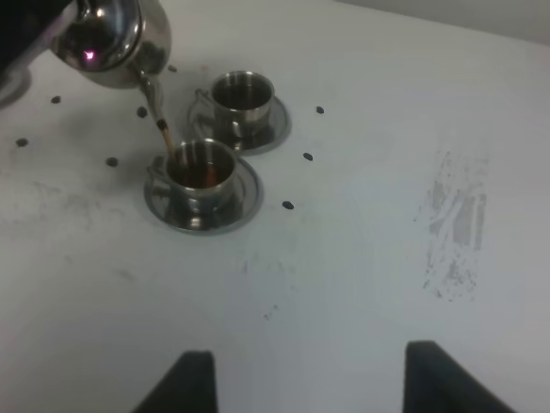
the stainless steel teapot at [115, 38] left/right of gripper = left
wrist cam up-down from the gripper axis to the stainless steel teapot at [115, 38] = up by 4.8 centimeters
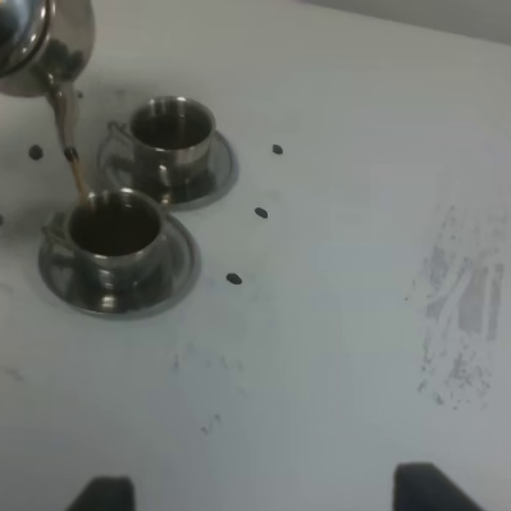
the cups at [121, 268] left/right of gripper = left
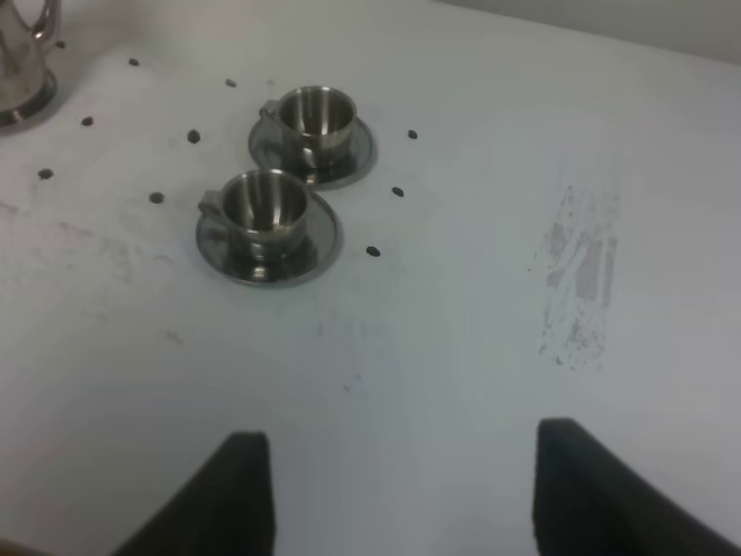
the cups at [268, 207] left/right of gripper = left
